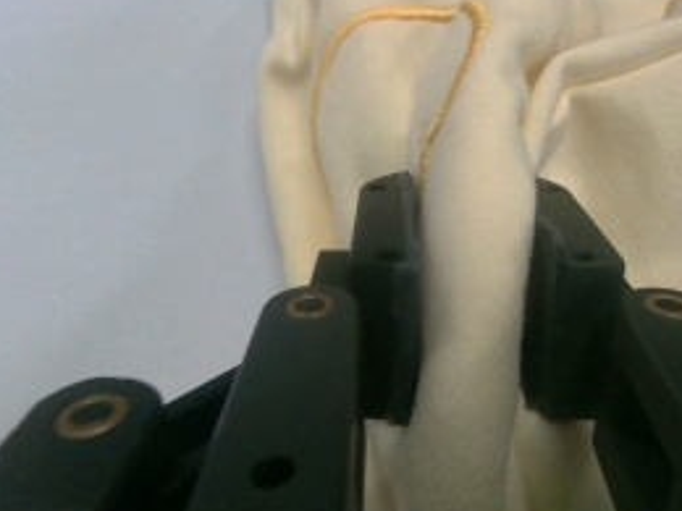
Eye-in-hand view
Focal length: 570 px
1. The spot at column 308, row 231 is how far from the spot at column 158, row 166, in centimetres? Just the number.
4.5
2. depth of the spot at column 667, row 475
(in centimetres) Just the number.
6.3
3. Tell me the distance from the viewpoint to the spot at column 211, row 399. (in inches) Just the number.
3.1
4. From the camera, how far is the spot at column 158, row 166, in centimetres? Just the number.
15.4
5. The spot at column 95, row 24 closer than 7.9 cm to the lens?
No
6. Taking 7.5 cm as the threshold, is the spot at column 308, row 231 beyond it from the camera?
Yes
